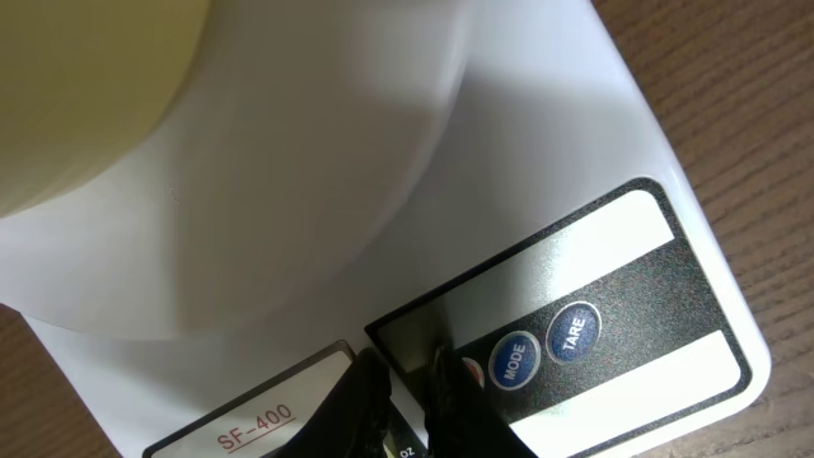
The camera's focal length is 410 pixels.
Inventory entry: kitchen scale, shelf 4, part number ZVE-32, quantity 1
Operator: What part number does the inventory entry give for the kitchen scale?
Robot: ZVE-32
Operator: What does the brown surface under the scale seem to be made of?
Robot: Wood or wood-look material
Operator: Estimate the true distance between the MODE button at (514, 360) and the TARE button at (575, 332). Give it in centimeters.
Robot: 1.5 centimeters
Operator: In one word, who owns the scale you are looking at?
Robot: Unknown
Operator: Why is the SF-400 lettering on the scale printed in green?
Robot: The SF-400 lettering is actually red, not green.
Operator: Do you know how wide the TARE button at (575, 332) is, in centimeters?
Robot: 1.4 centimeters
